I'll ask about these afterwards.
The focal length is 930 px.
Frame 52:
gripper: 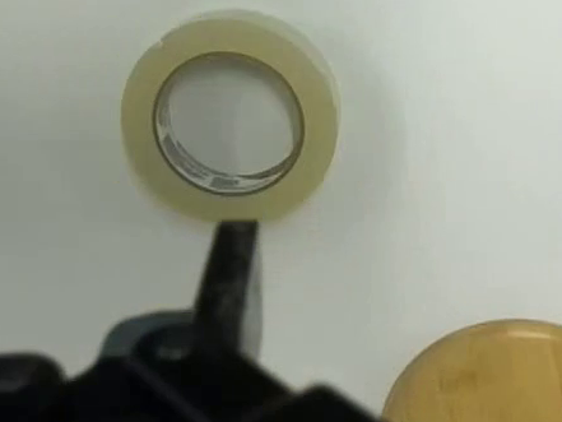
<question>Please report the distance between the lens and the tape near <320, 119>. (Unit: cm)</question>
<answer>49.1</answer>
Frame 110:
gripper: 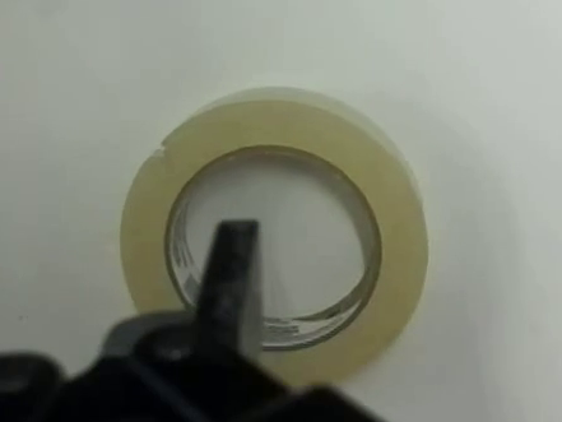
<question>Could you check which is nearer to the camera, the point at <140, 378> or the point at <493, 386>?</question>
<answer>point at <140, 378></answer>
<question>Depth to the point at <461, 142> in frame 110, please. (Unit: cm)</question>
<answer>35.6</answer>
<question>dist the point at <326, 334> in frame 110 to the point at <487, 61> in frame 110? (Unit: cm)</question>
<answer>12.2</answer>
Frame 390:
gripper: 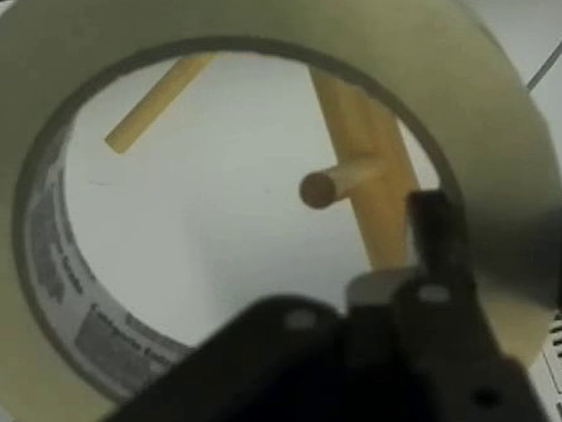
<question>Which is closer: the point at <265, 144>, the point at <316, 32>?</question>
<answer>point at <316, 32></answer>
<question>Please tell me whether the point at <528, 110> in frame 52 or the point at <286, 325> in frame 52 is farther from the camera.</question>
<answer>point at <286, 325> in frame 52</answer>
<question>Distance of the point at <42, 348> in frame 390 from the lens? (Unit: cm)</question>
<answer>17.0</answer>
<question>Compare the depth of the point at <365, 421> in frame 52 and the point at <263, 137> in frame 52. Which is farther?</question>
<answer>point at <263, 137> in frame 52</answer>
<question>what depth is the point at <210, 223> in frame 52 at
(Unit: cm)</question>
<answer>55.0</answer>
